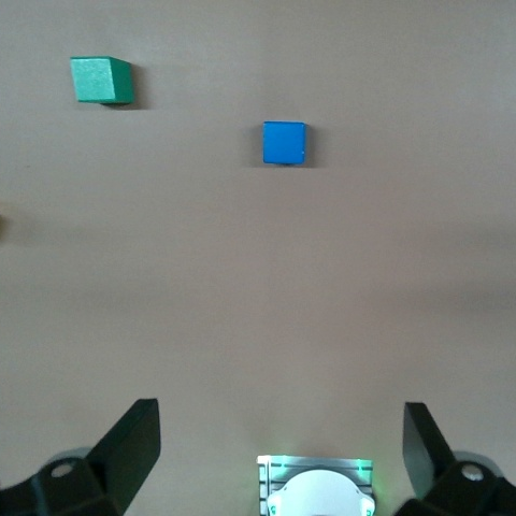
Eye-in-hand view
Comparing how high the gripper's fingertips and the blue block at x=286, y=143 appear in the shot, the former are lower.
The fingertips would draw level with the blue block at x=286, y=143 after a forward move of 36.8 cm.
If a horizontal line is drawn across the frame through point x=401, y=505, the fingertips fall above it.
